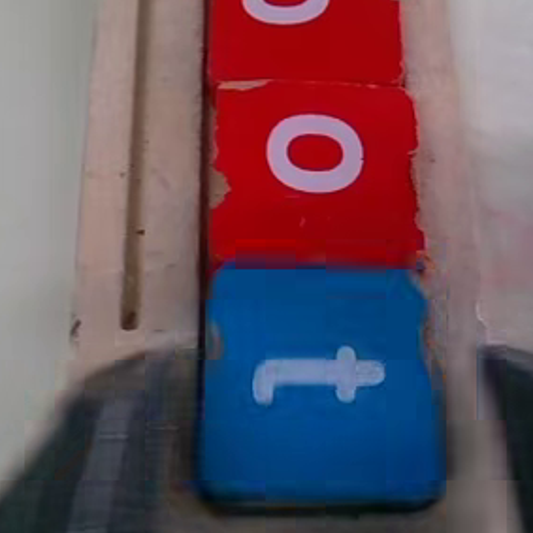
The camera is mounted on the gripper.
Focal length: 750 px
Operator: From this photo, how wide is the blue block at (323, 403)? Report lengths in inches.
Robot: 1.2 inches
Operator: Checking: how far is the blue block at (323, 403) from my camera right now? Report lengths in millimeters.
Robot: 94 millimeters
